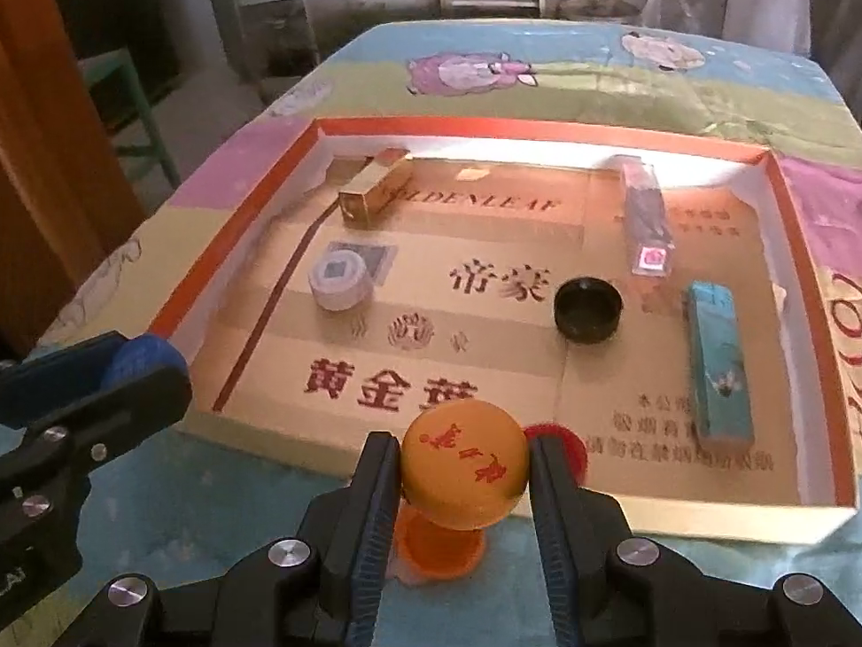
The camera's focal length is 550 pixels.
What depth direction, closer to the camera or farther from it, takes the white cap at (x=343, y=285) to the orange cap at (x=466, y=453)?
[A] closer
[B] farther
A
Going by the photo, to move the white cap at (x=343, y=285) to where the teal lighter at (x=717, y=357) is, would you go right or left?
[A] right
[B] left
A
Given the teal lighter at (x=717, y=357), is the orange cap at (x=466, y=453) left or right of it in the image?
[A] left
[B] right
A
